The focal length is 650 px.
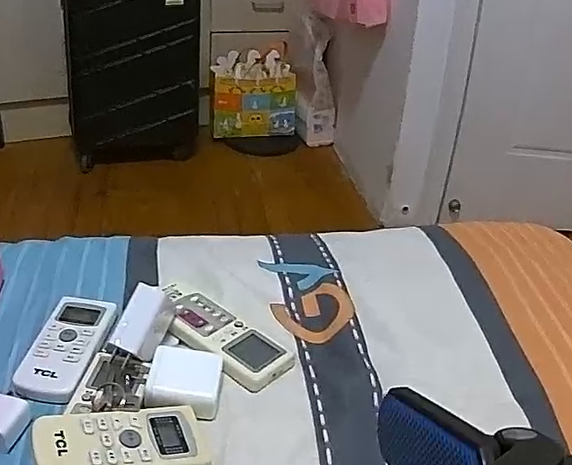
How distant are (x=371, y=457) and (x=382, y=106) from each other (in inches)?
50.38

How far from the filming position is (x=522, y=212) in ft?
5.540

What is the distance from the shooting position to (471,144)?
156.2cm

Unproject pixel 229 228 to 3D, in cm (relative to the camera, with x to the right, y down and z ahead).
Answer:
(-13.8, -1.1, 158.6)

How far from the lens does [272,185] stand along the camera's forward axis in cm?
178.5

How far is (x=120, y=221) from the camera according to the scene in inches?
61.52

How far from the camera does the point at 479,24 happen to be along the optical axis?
1.407 metres

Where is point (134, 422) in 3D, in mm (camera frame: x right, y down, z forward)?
(-102, 132, 430)

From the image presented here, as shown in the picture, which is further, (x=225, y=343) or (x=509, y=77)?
(x=509, y=77)

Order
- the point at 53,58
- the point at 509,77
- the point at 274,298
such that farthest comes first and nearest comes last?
the point at 53,58 > the point at 509,77 > the point at 274,298

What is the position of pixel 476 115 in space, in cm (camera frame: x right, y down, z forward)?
(46.8, -28.1, 152.3)

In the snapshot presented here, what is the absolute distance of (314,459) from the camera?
0.443m

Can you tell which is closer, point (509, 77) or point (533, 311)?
point (533, 311)

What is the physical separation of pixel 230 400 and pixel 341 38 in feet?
5.006

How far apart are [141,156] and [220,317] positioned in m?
1.375

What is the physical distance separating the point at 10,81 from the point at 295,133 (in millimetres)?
892

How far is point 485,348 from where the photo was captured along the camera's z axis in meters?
0.563

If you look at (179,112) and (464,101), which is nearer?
(464,101)

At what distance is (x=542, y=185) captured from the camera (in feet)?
5.432

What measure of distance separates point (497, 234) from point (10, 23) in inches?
58.96

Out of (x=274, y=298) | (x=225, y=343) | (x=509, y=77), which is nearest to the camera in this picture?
(x=225, y=343)

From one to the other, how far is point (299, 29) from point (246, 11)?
0.549 feet

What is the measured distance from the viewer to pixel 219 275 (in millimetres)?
641
